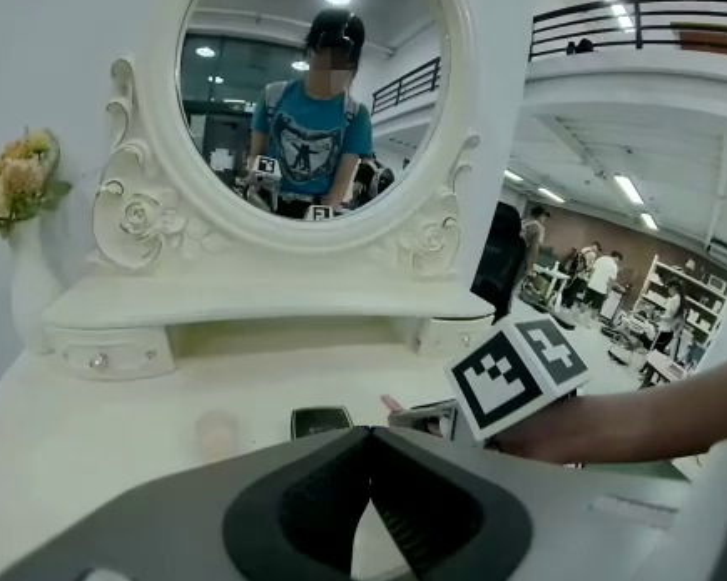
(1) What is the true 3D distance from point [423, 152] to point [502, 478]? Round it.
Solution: 51 cm
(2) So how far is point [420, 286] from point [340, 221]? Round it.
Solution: 22 cm
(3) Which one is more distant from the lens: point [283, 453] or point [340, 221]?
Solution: Point [340, 221]
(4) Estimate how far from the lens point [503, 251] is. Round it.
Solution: 124 cm
